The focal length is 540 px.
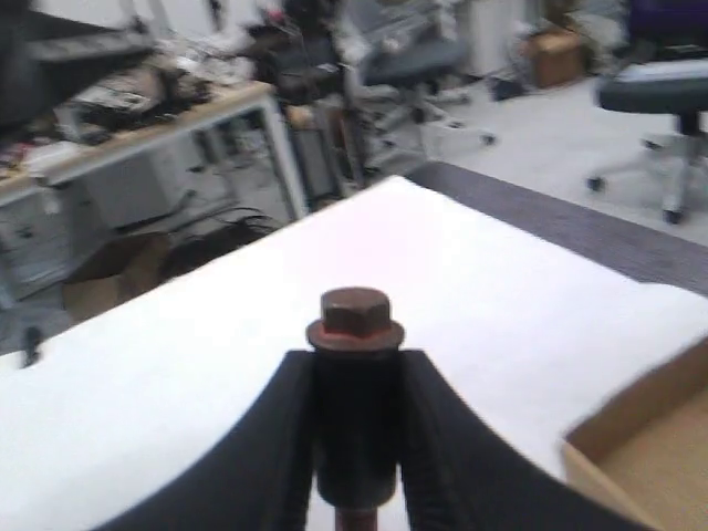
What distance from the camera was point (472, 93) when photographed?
326.8 cm

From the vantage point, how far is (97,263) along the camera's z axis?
205.2cm

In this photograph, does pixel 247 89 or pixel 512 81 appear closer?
pixel 247 89

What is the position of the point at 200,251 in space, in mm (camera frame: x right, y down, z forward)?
(-570, 42, 1995)

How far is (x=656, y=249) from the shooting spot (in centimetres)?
48.7

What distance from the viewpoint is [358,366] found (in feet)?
0.337

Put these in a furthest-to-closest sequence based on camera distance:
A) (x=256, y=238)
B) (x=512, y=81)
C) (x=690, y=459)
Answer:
(x=512, y=81) → (x=256, y=238) → (x=690, y=459)

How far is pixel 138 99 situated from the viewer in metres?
1.755

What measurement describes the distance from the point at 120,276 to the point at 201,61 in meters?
0.767

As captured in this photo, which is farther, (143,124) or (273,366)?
(143,124)

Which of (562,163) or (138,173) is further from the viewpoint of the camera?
(138,173)

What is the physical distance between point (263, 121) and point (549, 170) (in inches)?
44.34

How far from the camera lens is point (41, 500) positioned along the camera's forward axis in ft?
1.405

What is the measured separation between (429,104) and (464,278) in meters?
2.333

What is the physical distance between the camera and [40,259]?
9.360 ft

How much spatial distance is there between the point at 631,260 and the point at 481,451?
466mm

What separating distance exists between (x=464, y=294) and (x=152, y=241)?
1.772m

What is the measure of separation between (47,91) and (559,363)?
364mm

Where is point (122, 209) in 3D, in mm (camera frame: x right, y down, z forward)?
(-1221, -160, 2846)

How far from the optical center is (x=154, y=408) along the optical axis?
48.6 cm

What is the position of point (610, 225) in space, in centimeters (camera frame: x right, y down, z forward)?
(25.2, -1.5, 53.9)

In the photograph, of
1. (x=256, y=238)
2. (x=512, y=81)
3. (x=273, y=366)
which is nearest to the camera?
(x=273, y=366)

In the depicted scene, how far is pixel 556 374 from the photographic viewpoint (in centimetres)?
39.3
